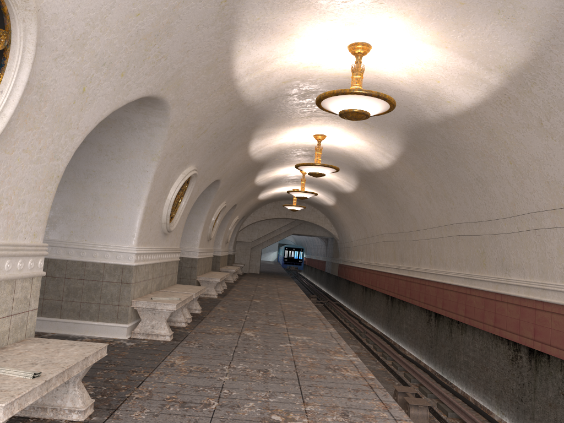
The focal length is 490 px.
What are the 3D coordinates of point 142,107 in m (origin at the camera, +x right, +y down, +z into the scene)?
(-1.59, -1.19, 5.57)

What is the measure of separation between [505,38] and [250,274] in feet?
72.6

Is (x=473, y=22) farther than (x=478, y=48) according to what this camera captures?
No

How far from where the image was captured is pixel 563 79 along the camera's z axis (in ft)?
16.3

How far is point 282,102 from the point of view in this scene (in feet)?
27.0

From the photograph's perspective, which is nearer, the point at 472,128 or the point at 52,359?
the point at 52,359

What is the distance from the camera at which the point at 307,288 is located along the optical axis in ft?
116

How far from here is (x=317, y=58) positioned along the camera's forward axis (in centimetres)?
657

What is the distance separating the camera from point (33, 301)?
3801 millimetres

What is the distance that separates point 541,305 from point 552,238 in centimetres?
97

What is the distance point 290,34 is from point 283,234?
2226cm

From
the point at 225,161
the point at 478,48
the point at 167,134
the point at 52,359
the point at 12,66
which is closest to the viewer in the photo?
the point at 12,66

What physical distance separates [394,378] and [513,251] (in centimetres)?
427

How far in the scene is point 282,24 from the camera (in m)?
5.33

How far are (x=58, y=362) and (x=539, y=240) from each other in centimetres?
620

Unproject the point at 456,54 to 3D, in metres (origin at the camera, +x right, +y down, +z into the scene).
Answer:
(2.07, -1.85, 5.77)

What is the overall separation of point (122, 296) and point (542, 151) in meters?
5.70

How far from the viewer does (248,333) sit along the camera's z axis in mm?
7733

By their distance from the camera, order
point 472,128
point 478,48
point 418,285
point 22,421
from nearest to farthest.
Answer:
1. point 22,421
2. point 478,48
3. point 472,128
4. point 418,285

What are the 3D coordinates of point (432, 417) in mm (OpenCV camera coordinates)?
(2447, 3363, 7963)

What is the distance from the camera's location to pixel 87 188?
6.56m

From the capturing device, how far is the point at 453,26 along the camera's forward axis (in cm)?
526
